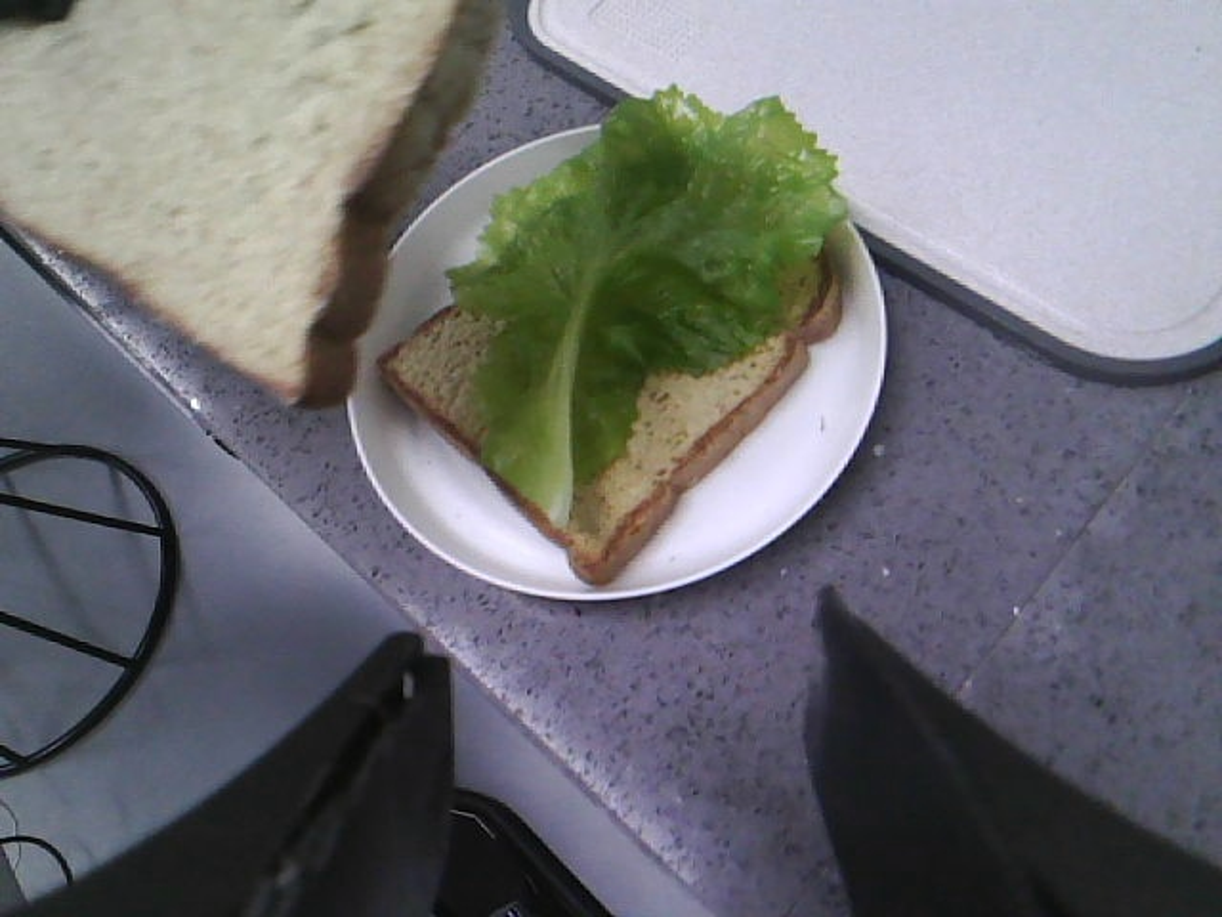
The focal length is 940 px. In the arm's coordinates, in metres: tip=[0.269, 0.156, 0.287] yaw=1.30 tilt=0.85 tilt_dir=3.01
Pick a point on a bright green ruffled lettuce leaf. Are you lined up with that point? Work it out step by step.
Bright green ruffled lettuce leaf: pixel (621, 268)
Going straight down, the gripper lands at: (726, 828)
Gap right in the image: about -0.017 m
Gap up in the image: about 0.160 m
Image right, in the arm's axes = (cos(yaw), sin(yaw)) = (cos(1.30), sin(1.30)) = (0.267, 0.964)
Image up, in the arm's axes = (-sin(yaw), cos(yaw)) = (-0.964, 0.267)
Move = gap right * image right + gap up * image up = -0.017 * (0.267, 0.964) + 0.160 * (-0.964, 0.267) = (-0.159, 0.026) m
Target = tip + move = (0.269, 0.156) + (-0.159, 0.026) = (0.110, 0.182) m
Length of the move = sqrt((-0.159)^2 + 0.026^2) = 0.161 m
Lined up (within 0.02 m)? 0.161 >= 0.02, so no
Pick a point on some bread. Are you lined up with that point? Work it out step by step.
Bread: pixel (226, 153)
Going straight down, the gripper lands at: (726, 828)
Gap right in the image: about -0.079 m
Gap up in the image: about 0.111 m
Image right, in the arm's axes = (cos(yaw), sin(yaw)) = (cos(1.30), sin(1.30)) = (0.267, 0.964)
Image up, in the arm's axes = (-sin(yaw), cos(yaw)) = (-0.964, 0.267)
Move = gap right * image right + gap up * image up = -0.079 * (0.267, 0.964) + 0.111 * (-0.964, 0.267) = (-0.128, -0.047) m
Target = tip + move = (0.269, 0.156) + (-0.128, -0.047) = (0.141, 0.109) m
Length of the move = sqrt((-0.128)^2 + (-0.047)^2) = 0.136 m
Lined up (within 0.02 m)? 0.136 >= 0.02, so no
